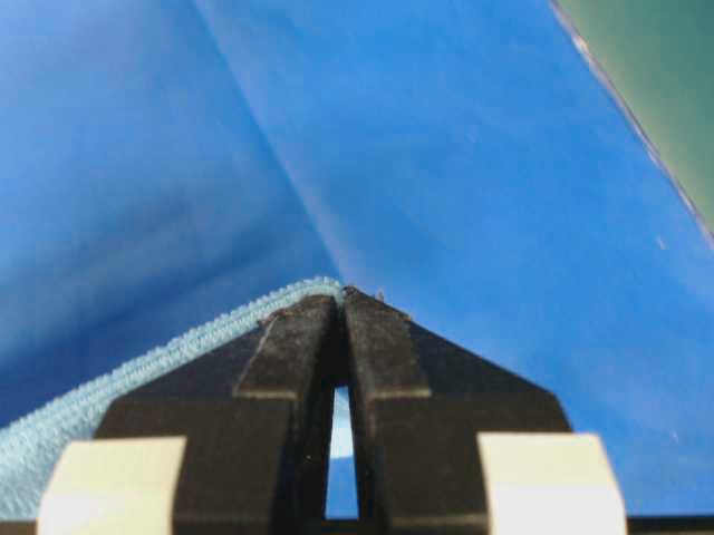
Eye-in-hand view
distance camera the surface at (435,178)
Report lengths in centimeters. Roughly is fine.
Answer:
33
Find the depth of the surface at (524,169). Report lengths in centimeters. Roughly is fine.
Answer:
34
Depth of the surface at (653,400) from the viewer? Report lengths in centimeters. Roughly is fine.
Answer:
32
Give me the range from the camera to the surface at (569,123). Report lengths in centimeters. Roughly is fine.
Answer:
35
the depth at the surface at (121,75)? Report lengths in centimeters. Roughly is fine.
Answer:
33
